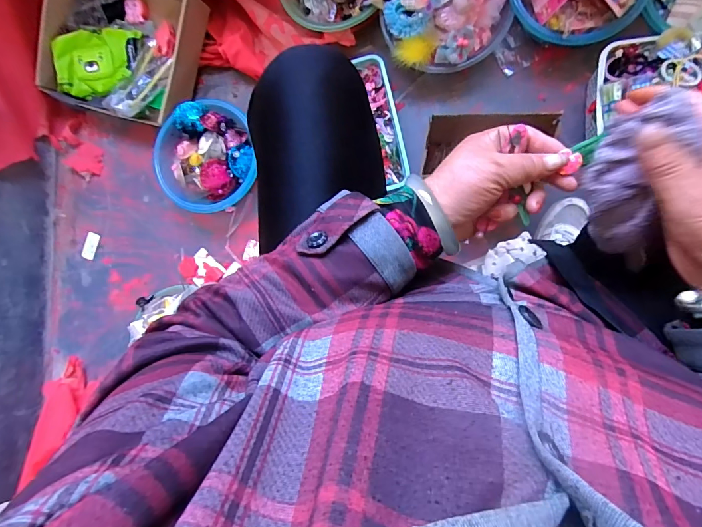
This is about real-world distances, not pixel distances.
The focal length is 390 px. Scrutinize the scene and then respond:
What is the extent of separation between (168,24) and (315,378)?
915 millimetres

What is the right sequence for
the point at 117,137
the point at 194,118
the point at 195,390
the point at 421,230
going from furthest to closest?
1. the point at 117,137
2. the point at 194,118
3. the point at 421,230
4. the point at 195,390

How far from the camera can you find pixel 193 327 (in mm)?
274

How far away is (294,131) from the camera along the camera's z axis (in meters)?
0.373

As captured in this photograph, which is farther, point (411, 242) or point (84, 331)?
point (84, 331)

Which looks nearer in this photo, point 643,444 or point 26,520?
point 26,520

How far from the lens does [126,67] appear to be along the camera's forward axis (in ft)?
2.672

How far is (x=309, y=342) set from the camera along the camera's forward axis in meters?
0.223

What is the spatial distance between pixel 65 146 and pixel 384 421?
1072 mm

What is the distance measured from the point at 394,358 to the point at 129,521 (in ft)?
0.393

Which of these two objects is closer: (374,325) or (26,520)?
(26,520)

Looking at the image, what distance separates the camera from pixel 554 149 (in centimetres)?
30.5

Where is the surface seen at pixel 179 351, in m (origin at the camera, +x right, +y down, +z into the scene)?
(-0.111, 0.057, 0.250)

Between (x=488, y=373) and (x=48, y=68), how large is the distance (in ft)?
3.549

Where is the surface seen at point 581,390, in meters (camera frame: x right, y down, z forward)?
(0.108, 0.060, 0.181)

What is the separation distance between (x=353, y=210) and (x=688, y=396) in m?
0.223

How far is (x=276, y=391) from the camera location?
0.184 meters

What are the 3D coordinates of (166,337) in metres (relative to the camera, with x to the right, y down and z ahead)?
(-0.122, 0.049, 0.255)

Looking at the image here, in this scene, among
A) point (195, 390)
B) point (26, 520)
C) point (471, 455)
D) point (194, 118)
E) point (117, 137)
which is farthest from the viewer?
point (117, 137)

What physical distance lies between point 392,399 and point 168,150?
0.791 metres

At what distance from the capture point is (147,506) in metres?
0.124

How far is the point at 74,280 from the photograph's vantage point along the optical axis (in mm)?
913

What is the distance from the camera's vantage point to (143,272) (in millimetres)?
893
